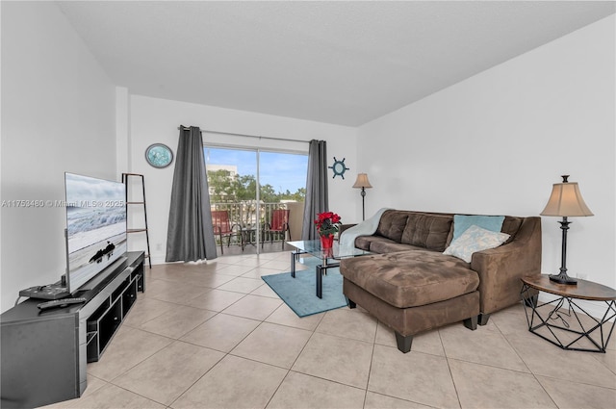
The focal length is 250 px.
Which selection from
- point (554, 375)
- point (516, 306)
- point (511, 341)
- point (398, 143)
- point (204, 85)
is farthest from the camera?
point (398, 143)

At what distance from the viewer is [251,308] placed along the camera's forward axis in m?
2.38

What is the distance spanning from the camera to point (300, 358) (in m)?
1.63

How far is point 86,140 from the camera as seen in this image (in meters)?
2.56

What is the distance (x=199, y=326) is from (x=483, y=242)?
253 cm

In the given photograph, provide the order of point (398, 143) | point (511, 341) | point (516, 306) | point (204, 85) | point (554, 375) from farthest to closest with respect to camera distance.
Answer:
1. point (398, 143)
2. point (204, 85)
3. point (516, 306)
4. point (511, 341)
5. point (554, 375)

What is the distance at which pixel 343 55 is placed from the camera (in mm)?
2703

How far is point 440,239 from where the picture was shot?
3.08m

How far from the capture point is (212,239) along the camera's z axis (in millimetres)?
4109

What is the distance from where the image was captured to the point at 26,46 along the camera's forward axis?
5.58 feet

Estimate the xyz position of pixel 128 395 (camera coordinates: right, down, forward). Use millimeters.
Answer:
(-940, 998, 1333)

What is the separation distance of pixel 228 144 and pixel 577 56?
4352 millimetres

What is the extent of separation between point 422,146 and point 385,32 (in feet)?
6.74

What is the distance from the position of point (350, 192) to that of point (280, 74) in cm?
297

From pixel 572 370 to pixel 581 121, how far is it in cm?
210

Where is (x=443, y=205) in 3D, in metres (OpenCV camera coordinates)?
(1.92, 0.01, 3.62)

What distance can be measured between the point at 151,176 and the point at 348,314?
3507 millimetres

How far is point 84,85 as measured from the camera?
100.0 inches

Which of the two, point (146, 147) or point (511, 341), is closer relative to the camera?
point (511, 341)

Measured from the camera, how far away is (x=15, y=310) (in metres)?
1.33

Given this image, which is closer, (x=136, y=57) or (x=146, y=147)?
(x=136, y=57)

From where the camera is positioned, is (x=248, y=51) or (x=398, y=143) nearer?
(x=248, y=51)

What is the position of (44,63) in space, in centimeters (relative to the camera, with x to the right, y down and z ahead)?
(-196, -106, 190)
